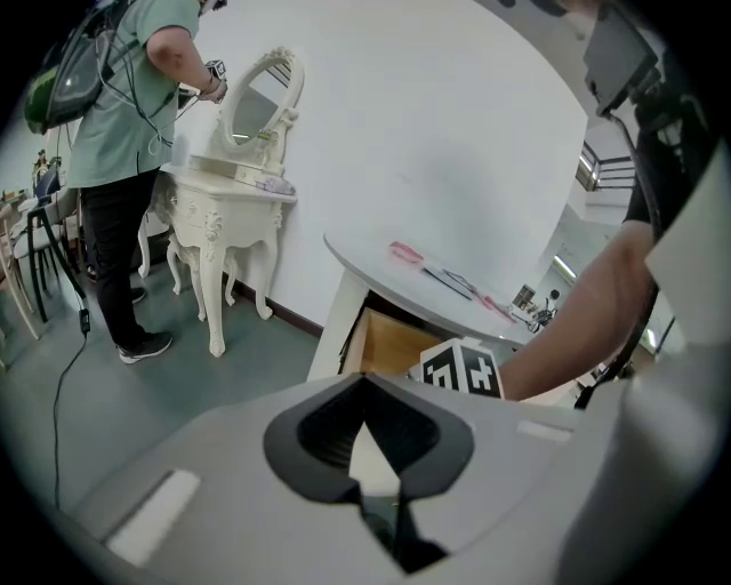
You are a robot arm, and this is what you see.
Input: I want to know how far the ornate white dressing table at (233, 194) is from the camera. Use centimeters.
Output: Somewhere near 44.8 centimeters.
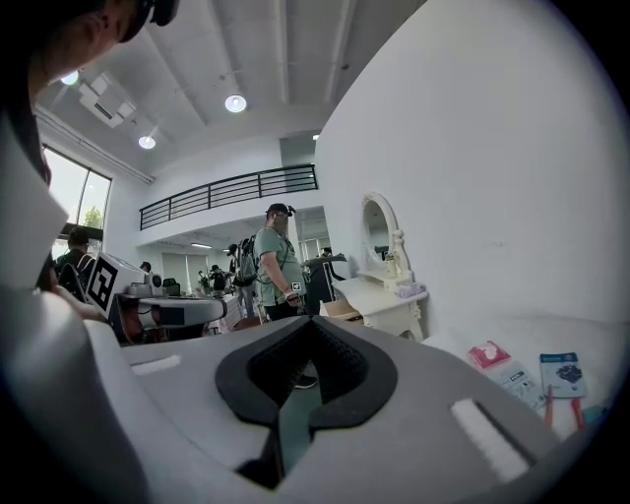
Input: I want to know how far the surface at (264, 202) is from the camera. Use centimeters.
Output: Somewhere near 360.6 centimeters.
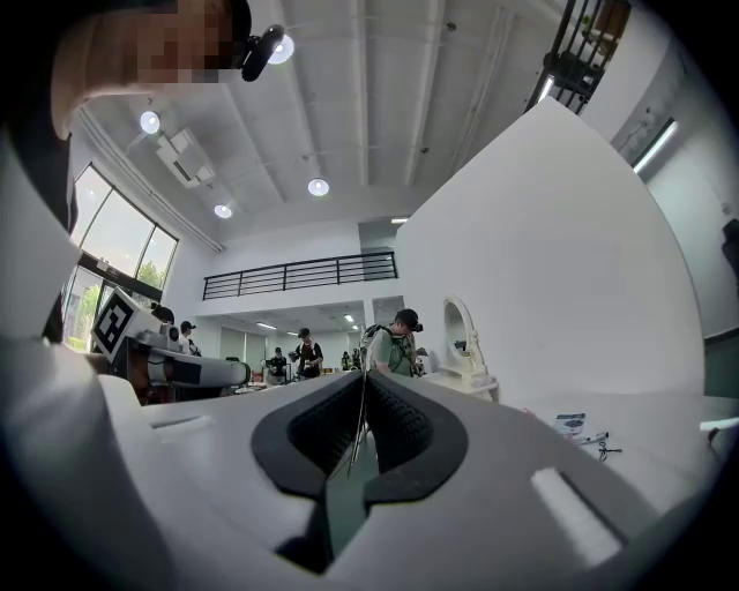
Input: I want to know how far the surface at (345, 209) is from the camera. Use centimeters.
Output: Somewhere near 521.3 centimeters.
